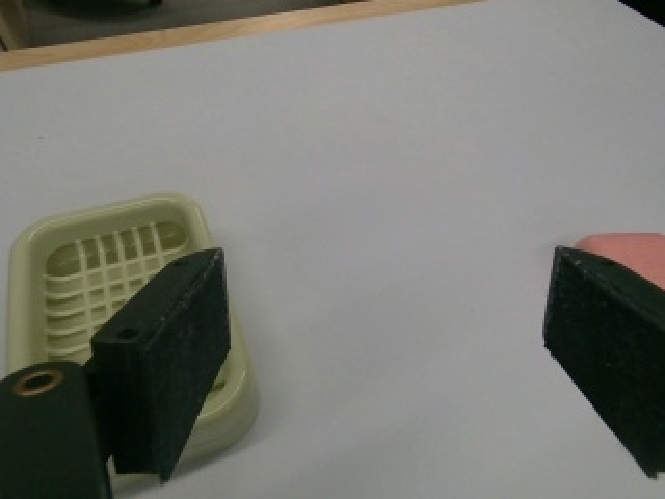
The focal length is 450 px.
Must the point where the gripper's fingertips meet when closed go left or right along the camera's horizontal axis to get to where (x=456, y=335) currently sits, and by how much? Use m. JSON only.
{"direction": "right", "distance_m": 0.051}

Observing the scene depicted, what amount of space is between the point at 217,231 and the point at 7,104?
192 mm

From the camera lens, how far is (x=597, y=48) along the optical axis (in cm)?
43.0

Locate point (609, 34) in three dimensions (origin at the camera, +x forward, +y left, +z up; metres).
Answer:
(0.451, -0.283, 0.220)

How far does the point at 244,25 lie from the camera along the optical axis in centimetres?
42.2

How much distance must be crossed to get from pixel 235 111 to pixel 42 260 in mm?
171

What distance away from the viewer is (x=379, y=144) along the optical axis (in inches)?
12.46

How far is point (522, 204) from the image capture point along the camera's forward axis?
28.9cm

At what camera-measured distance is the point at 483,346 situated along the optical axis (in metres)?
0.225

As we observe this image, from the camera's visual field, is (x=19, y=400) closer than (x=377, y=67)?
Yes

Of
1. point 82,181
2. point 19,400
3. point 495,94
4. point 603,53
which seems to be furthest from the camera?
point 603,53

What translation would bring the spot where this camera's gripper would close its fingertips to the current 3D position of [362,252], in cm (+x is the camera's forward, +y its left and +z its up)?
(14.3, -0.5, 0.6)

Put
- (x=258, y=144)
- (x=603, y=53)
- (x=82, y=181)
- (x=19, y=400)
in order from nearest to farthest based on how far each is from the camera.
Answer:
(x=19, y=400), (x=82, y=181), (x=258, y=144), (x=603, y=53)

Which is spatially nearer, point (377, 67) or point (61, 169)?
point (61, 169)

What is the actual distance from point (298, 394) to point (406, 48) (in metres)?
0.326

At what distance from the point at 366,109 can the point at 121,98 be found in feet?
0.590

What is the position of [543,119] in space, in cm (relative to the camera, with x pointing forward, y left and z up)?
(34.9, -16.6, 10.2)

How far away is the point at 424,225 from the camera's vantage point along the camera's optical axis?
0.272m

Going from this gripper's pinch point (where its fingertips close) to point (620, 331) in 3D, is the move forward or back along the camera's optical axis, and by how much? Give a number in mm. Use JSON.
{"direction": "back", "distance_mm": 37}

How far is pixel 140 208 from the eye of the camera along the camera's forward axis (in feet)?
0.741

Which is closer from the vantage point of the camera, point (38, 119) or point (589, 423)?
point (589, 423)

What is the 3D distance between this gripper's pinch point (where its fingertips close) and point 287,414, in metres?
0.111

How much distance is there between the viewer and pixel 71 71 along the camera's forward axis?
1.133ft

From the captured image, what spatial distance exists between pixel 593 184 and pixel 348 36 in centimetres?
24.6

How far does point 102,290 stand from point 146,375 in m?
0.168

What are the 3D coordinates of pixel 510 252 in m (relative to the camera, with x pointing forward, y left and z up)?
(0.264, -0.105, -0.002)

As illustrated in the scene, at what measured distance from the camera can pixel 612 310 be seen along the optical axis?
0.078 metres
